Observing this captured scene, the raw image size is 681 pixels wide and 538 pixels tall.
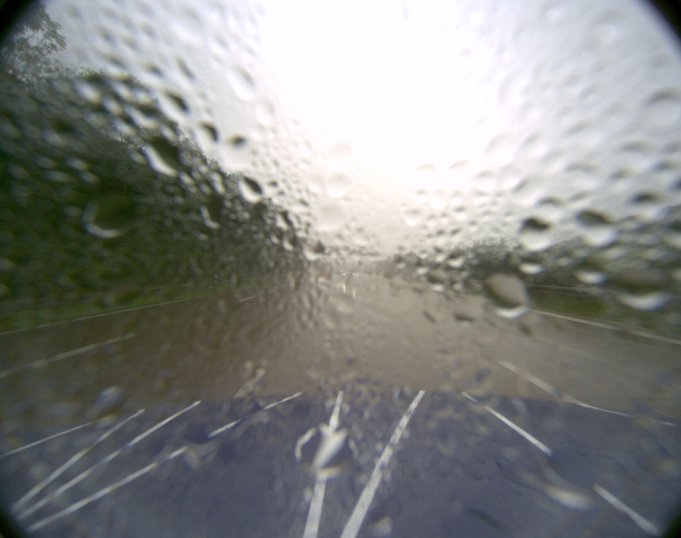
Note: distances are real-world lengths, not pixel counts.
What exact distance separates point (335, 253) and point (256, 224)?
2276 centimetres

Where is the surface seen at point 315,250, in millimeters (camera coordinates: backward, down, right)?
(-66901, -6001, -7334)

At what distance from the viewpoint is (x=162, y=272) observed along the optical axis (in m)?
19.1

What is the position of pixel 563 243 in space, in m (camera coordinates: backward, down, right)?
(-71.61, -8.37, 66.46)

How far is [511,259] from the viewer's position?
46.6 m

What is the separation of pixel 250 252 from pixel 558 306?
35844 mm

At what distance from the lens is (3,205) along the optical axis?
15.1 m

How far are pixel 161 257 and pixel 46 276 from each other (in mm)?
7941

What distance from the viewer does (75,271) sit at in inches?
535

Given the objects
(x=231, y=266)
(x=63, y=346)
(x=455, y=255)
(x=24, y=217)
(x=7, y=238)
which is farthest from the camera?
(x=455, y=255)

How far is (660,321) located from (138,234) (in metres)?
31.6

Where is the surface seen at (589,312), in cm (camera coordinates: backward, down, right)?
(-759, 130, 787)

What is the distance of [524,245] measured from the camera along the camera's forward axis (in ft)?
141

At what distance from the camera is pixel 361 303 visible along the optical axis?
38.2 feet

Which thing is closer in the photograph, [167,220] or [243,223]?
[167,220]

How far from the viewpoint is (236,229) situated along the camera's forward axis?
4850 cm

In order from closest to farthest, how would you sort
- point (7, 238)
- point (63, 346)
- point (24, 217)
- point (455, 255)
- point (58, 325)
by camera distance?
point (63, 346) < point (58, 325) < point (7, 238) < point (24, 217) < point (455, 255)

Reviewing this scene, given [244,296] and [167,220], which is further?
[167,220]

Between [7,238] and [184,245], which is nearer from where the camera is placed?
[7,238]

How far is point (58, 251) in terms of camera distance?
13.6 metres

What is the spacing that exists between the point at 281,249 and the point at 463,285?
46.4 m

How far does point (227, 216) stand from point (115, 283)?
30.4m

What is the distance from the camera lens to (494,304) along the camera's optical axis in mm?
10976
